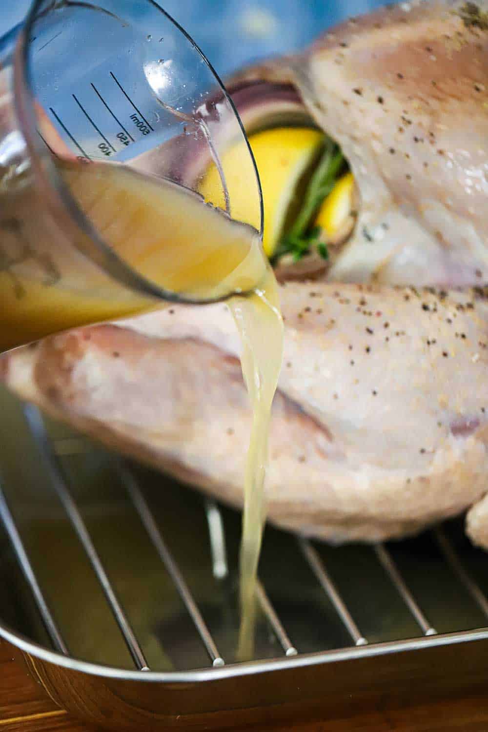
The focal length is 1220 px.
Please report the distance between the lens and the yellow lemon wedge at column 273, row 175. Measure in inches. about 24.4 inches
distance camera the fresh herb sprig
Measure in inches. about 24.3 inches
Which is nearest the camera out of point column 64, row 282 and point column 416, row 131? point column 64, row 282
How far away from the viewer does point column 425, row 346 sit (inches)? about 20.2 inches
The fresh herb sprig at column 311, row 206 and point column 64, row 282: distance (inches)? about 9.8 inches
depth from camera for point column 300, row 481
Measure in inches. about 20.5 inches
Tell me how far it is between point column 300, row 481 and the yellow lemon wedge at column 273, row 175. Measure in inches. about 6.9 inches
